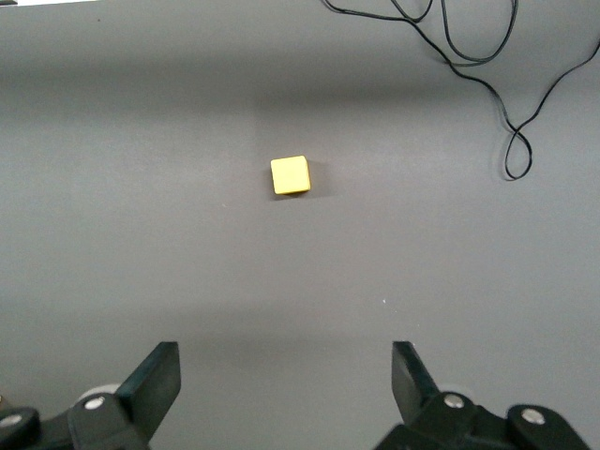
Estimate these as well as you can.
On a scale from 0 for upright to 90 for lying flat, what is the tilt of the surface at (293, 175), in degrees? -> 87
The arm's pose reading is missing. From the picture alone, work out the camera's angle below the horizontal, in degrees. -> 84
